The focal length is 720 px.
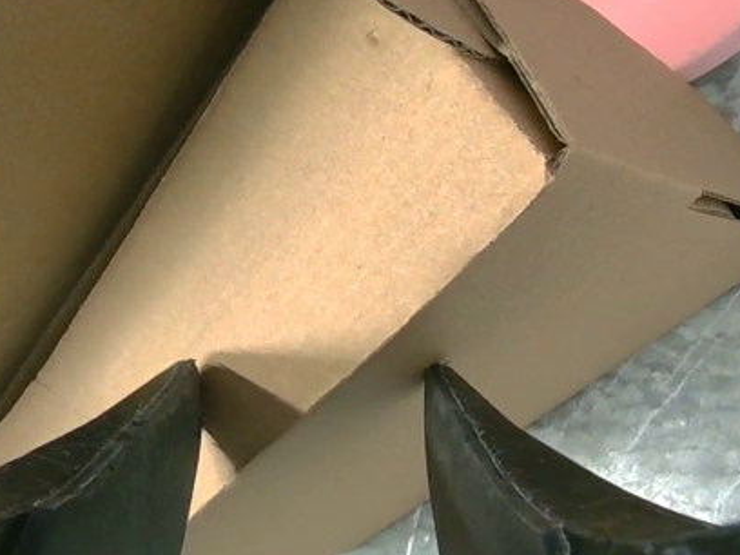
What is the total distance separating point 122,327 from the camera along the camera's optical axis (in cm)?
16.8

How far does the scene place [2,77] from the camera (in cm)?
13.9

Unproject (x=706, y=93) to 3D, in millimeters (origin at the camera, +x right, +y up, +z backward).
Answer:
(122, 67, -264)

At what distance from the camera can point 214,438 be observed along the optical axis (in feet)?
0.490

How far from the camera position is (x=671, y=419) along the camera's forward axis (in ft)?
0.868

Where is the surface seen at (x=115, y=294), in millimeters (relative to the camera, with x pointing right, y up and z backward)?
(-62, -4, -171)

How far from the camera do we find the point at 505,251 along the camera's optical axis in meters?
0.117

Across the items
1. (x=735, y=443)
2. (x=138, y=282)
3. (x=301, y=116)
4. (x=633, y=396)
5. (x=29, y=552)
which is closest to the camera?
(x=29, y=552)

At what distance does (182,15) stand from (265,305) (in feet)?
0.212

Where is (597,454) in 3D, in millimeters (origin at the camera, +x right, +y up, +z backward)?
(89, -70, -283)

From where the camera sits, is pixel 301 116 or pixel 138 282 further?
pixel 138 282

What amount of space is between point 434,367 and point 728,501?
169mm

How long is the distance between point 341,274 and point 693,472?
0.191 metres

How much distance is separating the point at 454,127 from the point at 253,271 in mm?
52

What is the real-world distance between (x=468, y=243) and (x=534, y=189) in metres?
0.013

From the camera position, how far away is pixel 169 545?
0.112 metres

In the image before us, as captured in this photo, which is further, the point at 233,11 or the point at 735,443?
the point at 735,443

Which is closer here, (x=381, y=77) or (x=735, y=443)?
(x=381, y=77)

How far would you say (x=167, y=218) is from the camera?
0.162m

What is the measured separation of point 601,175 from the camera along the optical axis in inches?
4.49

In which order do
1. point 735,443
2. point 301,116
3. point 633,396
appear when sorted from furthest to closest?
point 633,396 → point 735,443 → point 301,116

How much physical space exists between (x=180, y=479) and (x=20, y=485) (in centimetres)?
4.1

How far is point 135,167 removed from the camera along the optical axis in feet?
0.553
